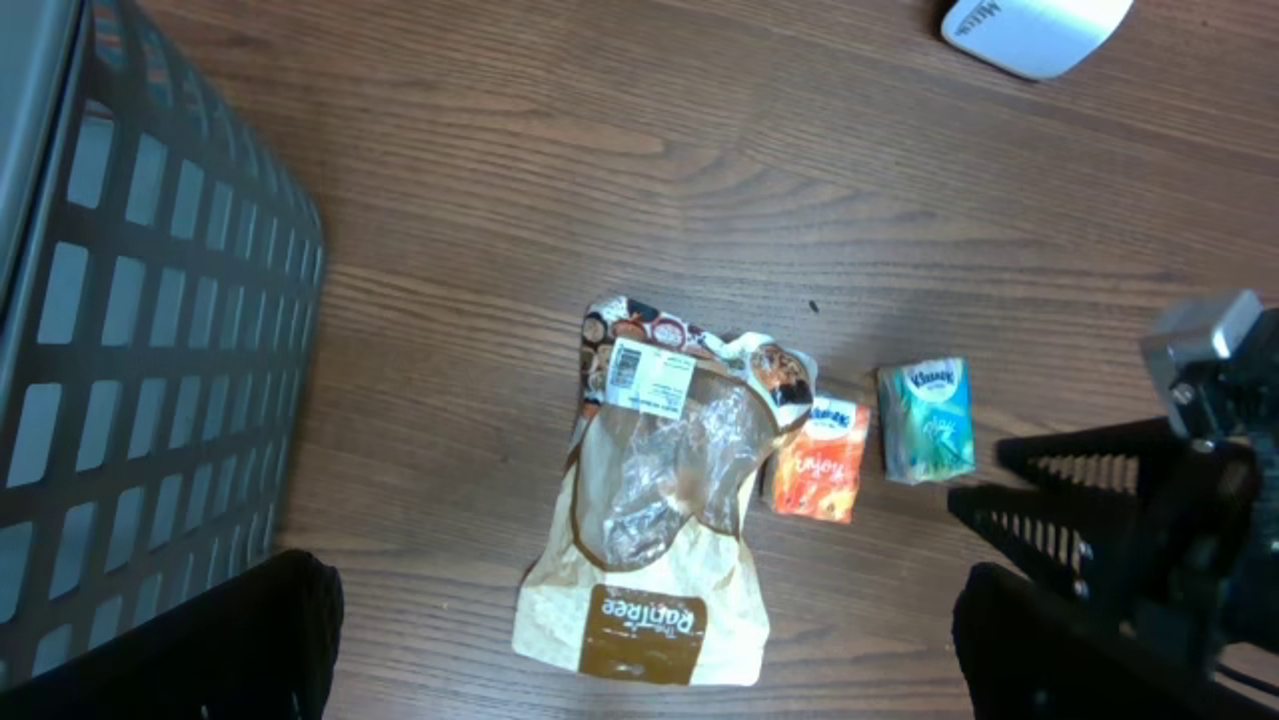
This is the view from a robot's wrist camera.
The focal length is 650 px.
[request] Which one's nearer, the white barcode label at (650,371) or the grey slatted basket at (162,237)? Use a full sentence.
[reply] Of the white barcode label at (650,371) and the grey slatted basket at (162,237), the camera is closer to the grey slatted basket.
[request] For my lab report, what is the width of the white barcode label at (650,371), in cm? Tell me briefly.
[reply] The white barcode label at (650,371) is roughly 4.6 centimeters across.
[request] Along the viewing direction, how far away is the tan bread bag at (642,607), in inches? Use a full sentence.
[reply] In camera coordinates, the tan bread bag at (642,607) has a depth of 14.7 inches.
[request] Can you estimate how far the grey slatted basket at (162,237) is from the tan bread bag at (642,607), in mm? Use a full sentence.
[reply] The real-world distance between the tan bread bag at (642,607) and the grey slatted basket at (162,237) is approximately 291 millimeters.
